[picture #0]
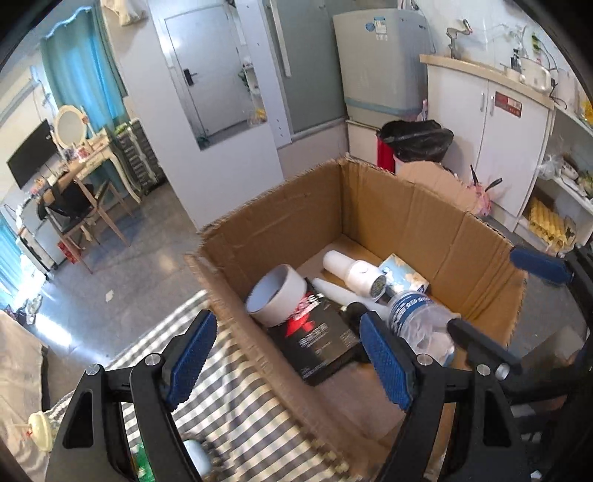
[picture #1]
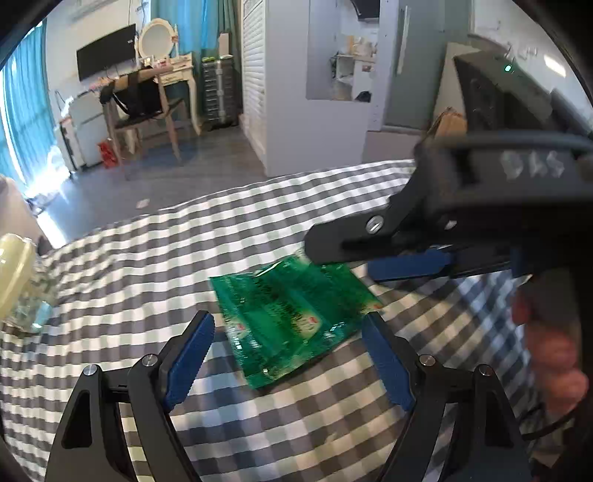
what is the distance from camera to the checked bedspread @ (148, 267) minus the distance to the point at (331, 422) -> 63 mm.
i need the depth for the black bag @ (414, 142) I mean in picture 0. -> 821 mm.
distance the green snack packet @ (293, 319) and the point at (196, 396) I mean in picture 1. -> 70 mm.
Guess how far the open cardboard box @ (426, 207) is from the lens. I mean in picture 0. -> 229 mm.
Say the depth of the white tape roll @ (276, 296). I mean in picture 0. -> 257 mm.
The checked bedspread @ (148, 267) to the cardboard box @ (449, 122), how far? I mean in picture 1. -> 343 mm.
